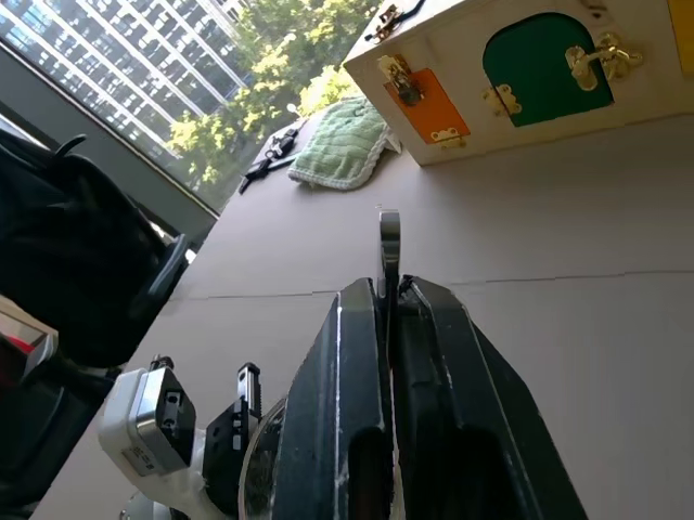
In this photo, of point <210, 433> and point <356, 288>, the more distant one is point <210, 433>.
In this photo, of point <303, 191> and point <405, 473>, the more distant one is point <303, 191>.
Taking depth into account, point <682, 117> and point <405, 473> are 31 centimeters apart.
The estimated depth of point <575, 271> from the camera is 26 centimeters.
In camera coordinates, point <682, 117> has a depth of 26 centimeters.
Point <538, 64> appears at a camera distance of 27 centimeters.
